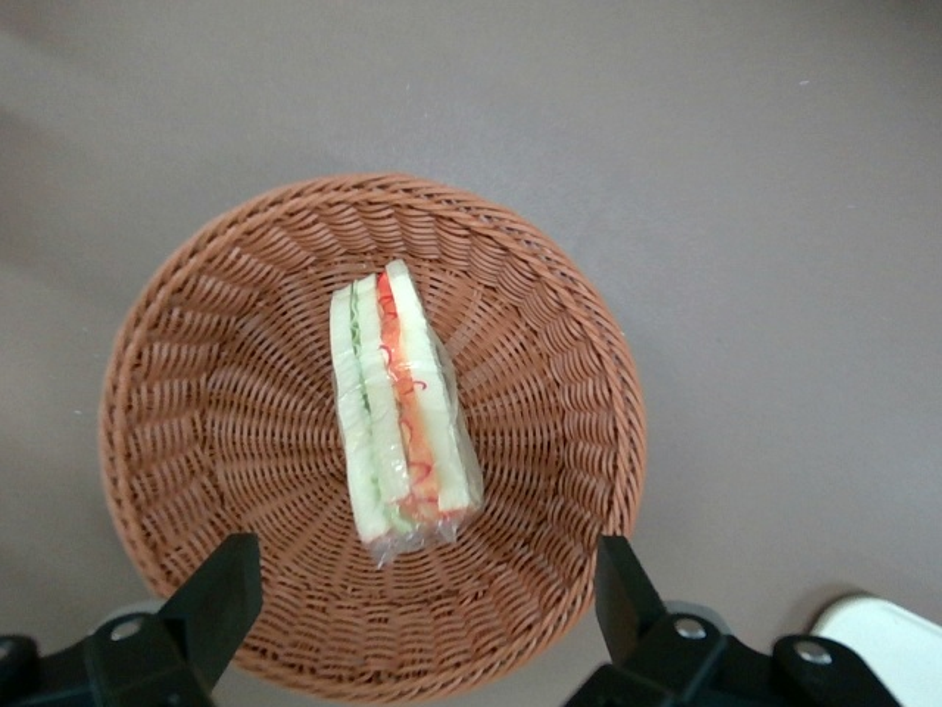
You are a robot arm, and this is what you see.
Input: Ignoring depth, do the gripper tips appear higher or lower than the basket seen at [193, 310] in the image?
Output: lower
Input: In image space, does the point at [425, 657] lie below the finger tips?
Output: yes
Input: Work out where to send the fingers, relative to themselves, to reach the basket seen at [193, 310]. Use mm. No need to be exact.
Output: 141 mm to the left, then 55 mm up, then 160 mm forward
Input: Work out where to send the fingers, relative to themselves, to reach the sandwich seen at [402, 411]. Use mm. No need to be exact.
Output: 19 mm to the left, then 15 mm up, then 93 mm forward
